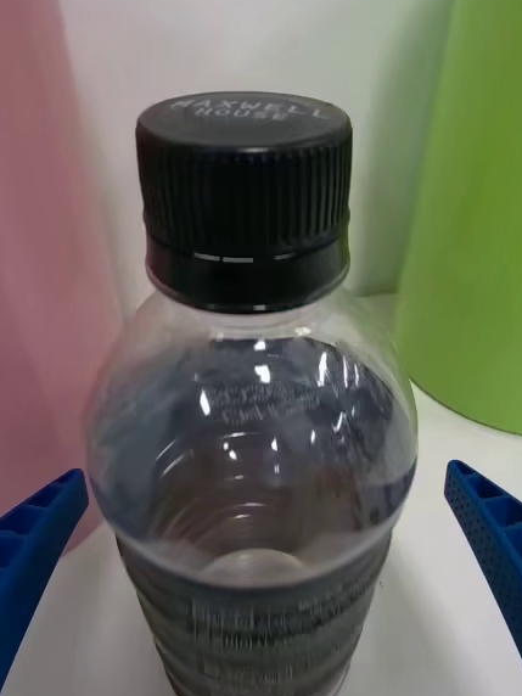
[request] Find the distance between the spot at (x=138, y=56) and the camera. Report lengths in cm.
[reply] The spot at (x=138, y=56) has a depth from the camera of 23.2 centimeters.
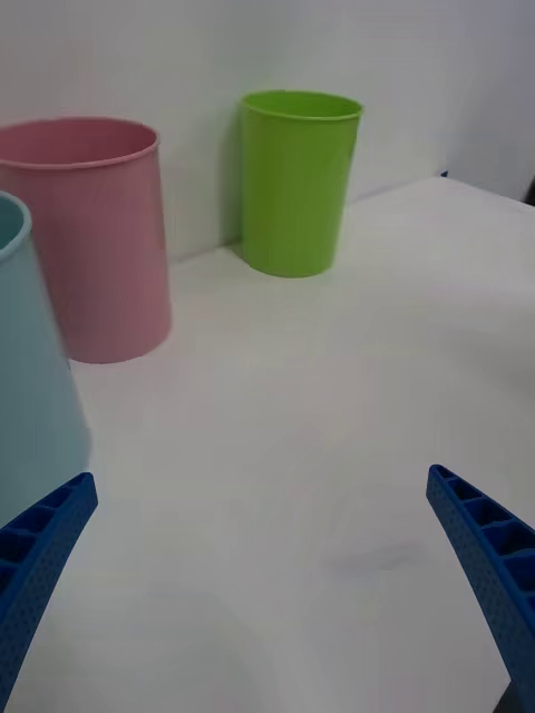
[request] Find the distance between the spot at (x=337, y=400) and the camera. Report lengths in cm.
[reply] The spot at (x=337, y=400) has a depth from the camera of 46.2 centimeters.
